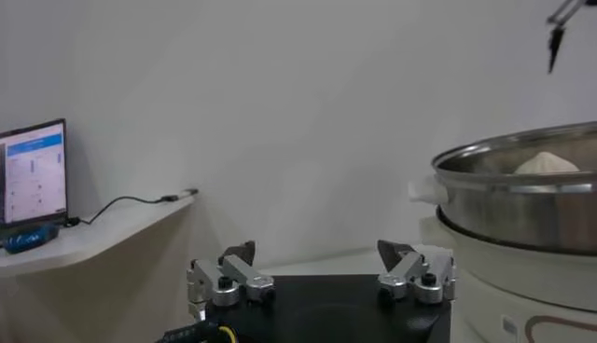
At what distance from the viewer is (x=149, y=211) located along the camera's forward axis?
1.986 feet

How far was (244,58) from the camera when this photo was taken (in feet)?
2.206

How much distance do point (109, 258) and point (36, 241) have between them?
1.109ft

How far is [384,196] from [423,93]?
9.09 inches

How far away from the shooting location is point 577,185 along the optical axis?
244 mm

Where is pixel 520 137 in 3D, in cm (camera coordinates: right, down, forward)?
(33.4, -5.6, 46.4)

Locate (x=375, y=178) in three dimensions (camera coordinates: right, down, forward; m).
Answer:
(0.163, 0.009, 0.676)

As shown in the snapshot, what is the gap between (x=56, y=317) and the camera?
85.9cm

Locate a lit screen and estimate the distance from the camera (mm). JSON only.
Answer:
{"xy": [34, 171], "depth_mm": 728}

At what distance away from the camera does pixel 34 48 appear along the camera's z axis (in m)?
0.736

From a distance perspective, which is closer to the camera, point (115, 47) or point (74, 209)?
point (115, 47)

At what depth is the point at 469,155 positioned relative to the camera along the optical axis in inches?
18.27

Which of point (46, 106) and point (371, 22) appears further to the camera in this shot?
point (46, 106)

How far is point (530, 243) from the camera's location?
0.912ft

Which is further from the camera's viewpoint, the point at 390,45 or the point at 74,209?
the point at 74,209

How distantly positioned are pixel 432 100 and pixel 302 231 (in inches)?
15.88

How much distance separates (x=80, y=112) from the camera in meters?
0.746

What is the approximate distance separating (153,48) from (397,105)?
0.564m
